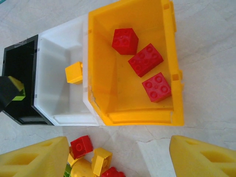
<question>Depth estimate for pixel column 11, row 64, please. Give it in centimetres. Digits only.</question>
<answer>33.9</answer>
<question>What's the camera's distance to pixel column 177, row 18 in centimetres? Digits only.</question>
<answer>24.3</answer>
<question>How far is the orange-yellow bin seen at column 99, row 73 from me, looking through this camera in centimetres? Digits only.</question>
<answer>22.6</answer>
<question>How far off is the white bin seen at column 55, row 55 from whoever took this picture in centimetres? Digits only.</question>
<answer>30.5</answer>
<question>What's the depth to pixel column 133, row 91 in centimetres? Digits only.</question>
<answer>25.8</answer>
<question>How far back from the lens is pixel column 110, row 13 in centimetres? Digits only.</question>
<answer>22.1</answer>
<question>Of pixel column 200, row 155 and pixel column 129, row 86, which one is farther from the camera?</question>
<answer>pixel column 129, row 86</answer>
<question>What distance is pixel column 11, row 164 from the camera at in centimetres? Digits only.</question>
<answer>6.3</answer>
